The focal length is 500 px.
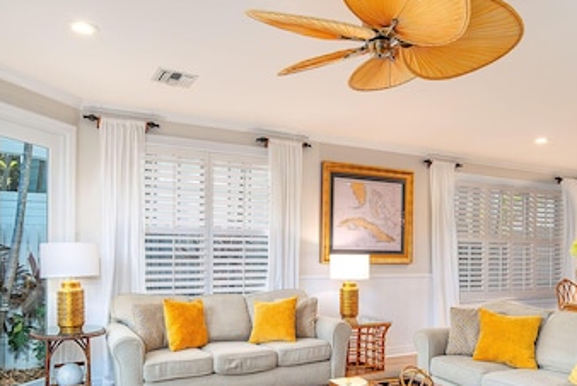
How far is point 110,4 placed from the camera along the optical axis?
2.93m

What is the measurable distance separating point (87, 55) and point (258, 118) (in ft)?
6.18

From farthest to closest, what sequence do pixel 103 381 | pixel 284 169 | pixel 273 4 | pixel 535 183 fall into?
pixel 535 183 → pixel 284 169 → pixel 103 381 → pixel 273 4

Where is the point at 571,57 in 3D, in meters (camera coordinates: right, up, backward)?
(1.87, 0.88, -3.36)

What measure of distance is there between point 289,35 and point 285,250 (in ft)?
8.77

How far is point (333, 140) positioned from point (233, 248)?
1.72 meters

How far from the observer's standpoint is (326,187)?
226 inches

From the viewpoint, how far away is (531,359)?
350cm

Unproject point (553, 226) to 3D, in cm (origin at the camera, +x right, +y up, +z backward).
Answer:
(412, -53, -759)

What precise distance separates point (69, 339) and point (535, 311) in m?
3.71

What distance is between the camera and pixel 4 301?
3917mm

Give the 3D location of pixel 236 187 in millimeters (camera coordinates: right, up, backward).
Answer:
(-540, 38, -5367)

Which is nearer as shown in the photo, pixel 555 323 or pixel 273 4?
pixel 273 4

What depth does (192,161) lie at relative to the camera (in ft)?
17.0

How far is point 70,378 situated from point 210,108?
266 cm

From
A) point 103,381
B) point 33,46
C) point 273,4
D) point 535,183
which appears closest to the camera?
point 273,4

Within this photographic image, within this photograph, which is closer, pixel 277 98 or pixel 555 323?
pixel 555 323

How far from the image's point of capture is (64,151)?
4.59 meters

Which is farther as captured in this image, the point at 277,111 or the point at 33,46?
the point at 277,111

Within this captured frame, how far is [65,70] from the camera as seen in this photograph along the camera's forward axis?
3.98 meters

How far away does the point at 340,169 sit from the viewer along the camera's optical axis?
5859 millimetres

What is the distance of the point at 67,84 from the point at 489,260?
5.69 metres

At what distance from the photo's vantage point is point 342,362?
176 inches
